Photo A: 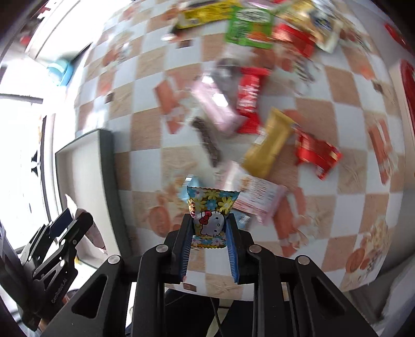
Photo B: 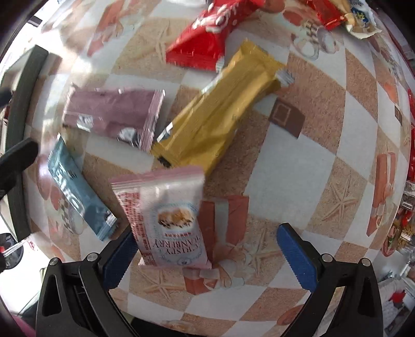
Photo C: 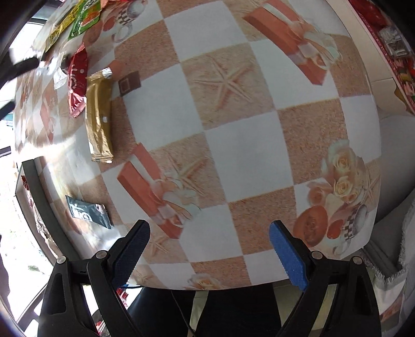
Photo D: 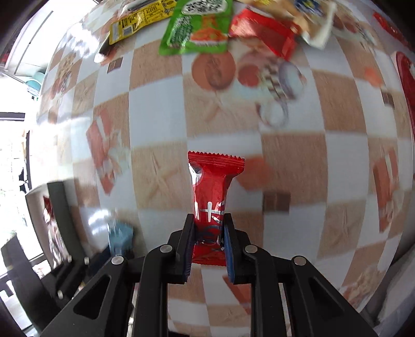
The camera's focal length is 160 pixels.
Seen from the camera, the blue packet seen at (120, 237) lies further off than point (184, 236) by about 72mm.
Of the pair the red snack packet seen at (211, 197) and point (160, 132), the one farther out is point (160, 132).
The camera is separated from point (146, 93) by 137mm.
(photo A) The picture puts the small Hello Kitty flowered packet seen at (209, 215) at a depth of 105mm.
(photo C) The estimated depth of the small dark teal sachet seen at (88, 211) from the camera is 160mm.
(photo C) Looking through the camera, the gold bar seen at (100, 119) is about 121mm away.
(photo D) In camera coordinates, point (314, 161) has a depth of 116mm.
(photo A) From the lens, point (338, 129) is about 172mm away.
